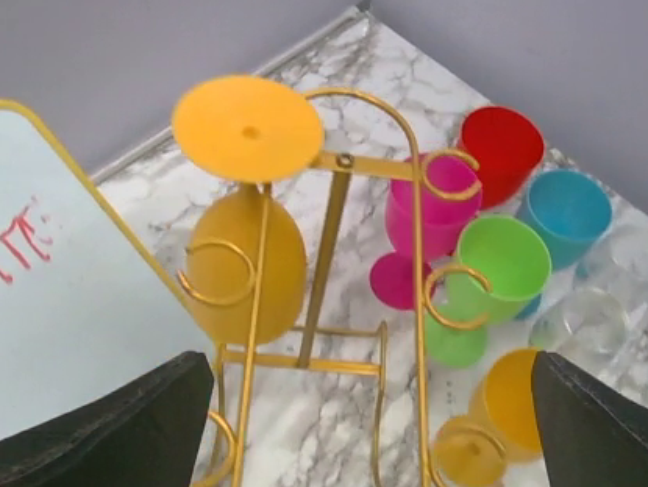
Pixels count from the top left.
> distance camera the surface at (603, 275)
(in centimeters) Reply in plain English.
70.5 centimetres, roughly.
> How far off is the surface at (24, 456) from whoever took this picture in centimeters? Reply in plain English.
Its depth is about 8.7 centimetres.
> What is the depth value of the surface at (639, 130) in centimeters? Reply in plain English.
It's roughly 74.9 centimetres from the lens.
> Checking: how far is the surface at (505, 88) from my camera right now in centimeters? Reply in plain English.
Maybe 86.7 centimetres.
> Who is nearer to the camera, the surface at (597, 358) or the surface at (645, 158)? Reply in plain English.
The surface at (597, 358) is in front.
